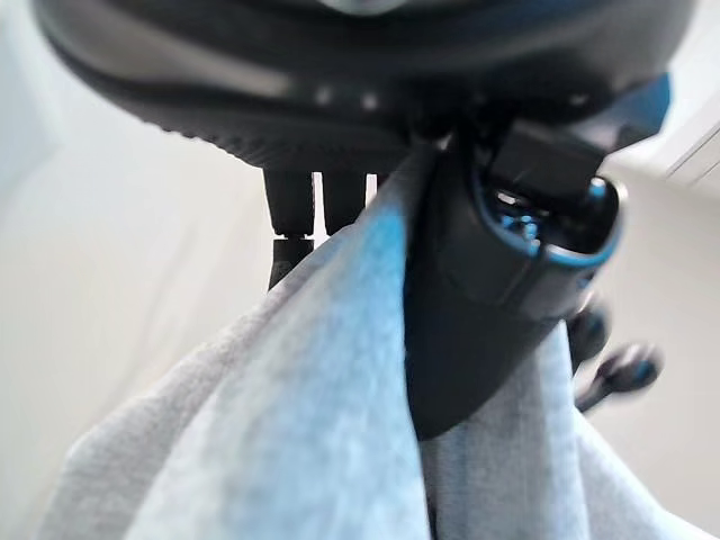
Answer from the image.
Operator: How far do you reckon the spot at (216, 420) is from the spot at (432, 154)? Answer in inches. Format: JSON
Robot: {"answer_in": 2.3}
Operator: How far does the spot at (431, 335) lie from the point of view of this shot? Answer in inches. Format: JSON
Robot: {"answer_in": 2.6}
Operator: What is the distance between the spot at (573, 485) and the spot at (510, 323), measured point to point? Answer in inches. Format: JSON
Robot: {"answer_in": 1.2}
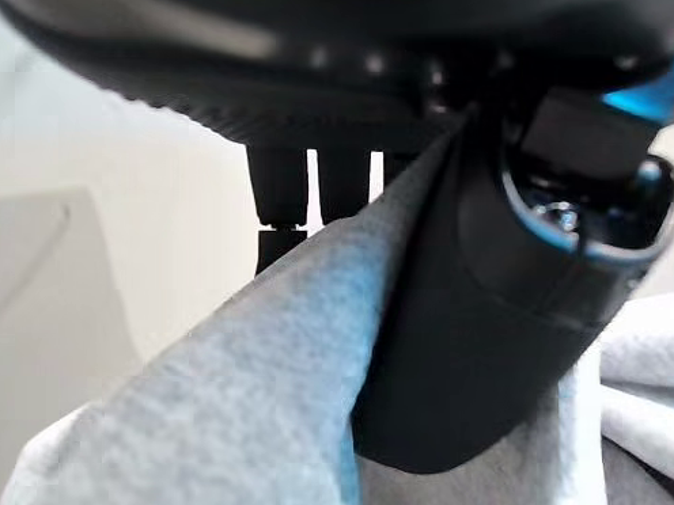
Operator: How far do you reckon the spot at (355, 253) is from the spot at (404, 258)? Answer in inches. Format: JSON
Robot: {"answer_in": 0.4}
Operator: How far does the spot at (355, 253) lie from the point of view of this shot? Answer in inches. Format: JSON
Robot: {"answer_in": 2.6}
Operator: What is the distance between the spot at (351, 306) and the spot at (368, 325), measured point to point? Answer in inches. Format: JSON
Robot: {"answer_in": 0.2}
